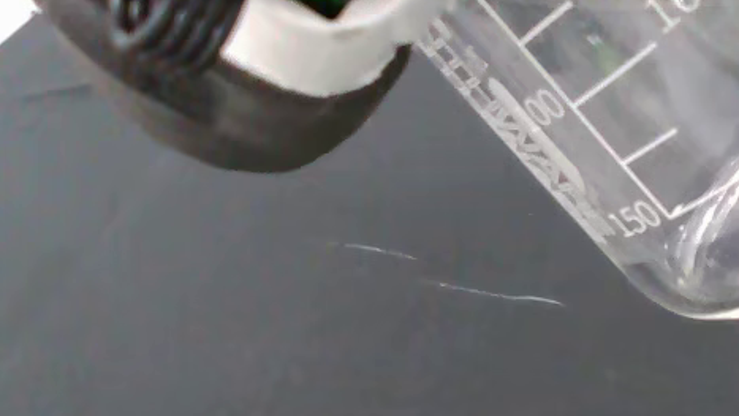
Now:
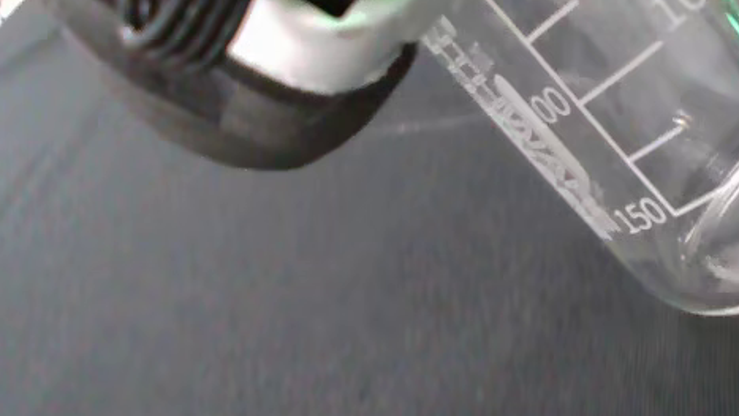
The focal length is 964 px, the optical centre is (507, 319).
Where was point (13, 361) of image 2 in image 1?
[149, 361]
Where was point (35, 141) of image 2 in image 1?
[107, 188]
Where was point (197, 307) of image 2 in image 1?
[307, 360]
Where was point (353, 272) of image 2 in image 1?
[421, 367]
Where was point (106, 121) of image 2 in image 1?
[184, 196]
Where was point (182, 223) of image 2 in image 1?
[281, 300]
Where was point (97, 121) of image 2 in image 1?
[174, 192]
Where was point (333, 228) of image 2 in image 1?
[403, 336]
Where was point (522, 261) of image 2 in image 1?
[527, 387]
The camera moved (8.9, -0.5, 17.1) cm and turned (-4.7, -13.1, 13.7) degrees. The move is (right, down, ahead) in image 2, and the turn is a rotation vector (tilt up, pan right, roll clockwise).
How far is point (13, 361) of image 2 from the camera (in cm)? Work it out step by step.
In image 1: (149, 361)
Lens distortion: small
Corrected for the turn = (149, 361) rotated by (4.7, 13.1, -13.7) degrees = (392, 336)
Shift in x = 392 − 13 = 379 px
Pixels from centre = 392 − 507 = -115 px
Depth = (focal length × move right − pixels from centre × move ahead) ÷ shift = (964 × 8.9 − (-115) × 17.1) ÷ 379 = (8579.6 − (-1966.5)) ÷ 379 = 10546.1 ÷ 379 = 27.8 cm
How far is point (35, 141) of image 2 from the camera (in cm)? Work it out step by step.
In image 1: (107, 188)
Lens distortion: small
Corrected for the turn = (107, 188) rotated by (4.7, 13.1, -13.7) degrees = (315, 187)
Shift in x = 315 − 35 = 280 px
Pixels from centre = 315 − 507 = -192 px
Depth = (focal length × move right − pixels from centre × move ahead) ÷ shift = (964 × 8.9 − (-192) × 17.1) ÷ 280 = (8579.6 − (-3283.2)) ÷ 280 = 11862.8 ÷ 280 = 42.4 cm
